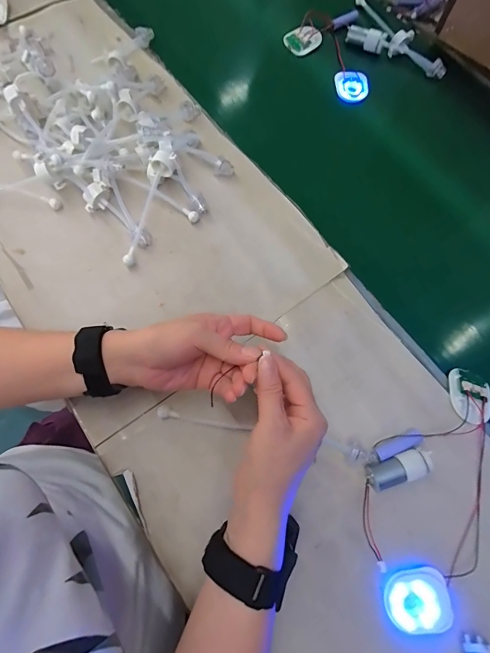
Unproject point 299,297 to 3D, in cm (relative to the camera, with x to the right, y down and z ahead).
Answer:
(6.4, -3.4, 41.5)

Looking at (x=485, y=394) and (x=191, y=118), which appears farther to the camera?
(x=191, y=118)

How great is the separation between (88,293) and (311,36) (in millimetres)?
527

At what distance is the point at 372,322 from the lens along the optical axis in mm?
408

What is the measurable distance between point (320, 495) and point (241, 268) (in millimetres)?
262

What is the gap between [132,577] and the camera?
1.073 ft

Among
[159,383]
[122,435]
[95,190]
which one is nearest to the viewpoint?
[159,383]

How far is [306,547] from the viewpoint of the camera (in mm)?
337

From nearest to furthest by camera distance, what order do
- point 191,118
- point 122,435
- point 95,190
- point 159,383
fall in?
point 159,383 → point 122,435 → point 95,190 → point 191,118

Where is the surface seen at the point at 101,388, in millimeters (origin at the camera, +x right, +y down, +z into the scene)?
(-126, 55, 312)

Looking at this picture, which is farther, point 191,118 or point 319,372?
point 191,118

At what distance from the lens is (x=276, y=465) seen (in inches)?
10.36

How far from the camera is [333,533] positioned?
340mm

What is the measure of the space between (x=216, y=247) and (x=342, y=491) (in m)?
0.305

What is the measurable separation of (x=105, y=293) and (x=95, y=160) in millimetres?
158

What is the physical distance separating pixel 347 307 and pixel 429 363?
10.8cm

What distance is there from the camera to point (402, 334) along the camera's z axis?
1.338 feet

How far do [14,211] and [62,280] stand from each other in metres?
0.110

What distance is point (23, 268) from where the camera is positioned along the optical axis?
41.7 cm

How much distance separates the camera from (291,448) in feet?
0.875

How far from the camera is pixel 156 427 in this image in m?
0.363

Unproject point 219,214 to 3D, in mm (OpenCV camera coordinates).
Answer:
(-33, -143, 455)
